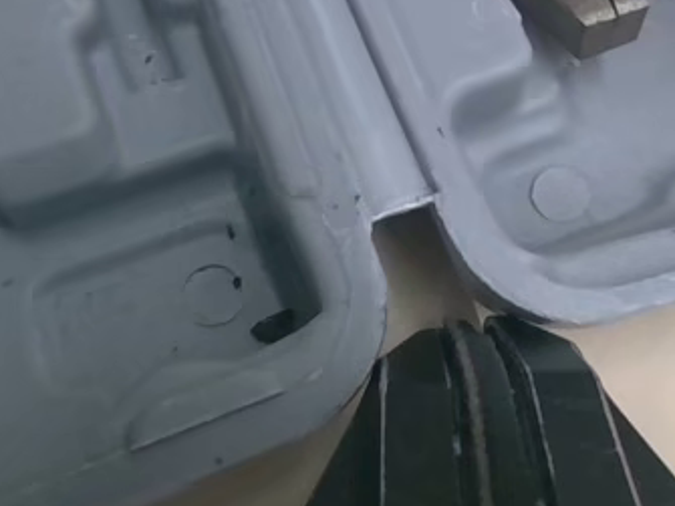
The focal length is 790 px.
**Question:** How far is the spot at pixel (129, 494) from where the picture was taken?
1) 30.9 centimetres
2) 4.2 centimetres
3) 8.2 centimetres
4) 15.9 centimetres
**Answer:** 3)

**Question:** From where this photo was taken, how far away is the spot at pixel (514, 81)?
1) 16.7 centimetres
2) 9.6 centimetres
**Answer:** 2)

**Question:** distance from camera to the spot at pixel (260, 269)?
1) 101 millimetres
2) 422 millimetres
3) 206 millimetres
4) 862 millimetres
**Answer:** 1)

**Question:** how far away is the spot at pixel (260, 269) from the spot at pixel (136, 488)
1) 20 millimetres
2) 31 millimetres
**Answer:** 2)

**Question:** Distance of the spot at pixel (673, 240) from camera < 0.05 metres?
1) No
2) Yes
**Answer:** 1)

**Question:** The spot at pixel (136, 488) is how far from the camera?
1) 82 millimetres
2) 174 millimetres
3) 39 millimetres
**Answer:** 1)

